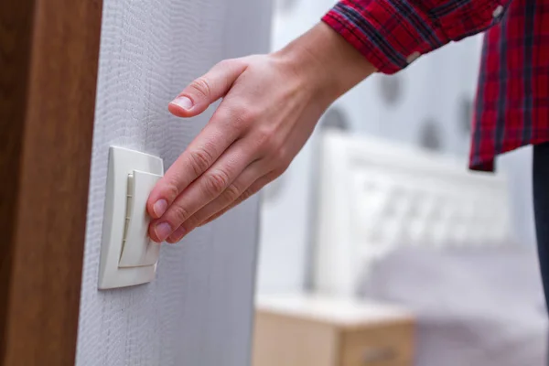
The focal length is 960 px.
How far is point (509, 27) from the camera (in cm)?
79.1
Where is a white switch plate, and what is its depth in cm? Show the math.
Position in the image: (134, 216)
Edges: (123, 285), (133, 150)
Span in the image = sqrt((133 - 123)^2 + (285 - 150)^2) = 135 px
Physical span ≈ 8.3 cm
Depth = focal length * physical span / span in the image = 960 * 8.3 / 135 = 59.0 cm
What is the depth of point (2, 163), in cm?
48.2
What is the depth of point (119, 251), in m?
0.581
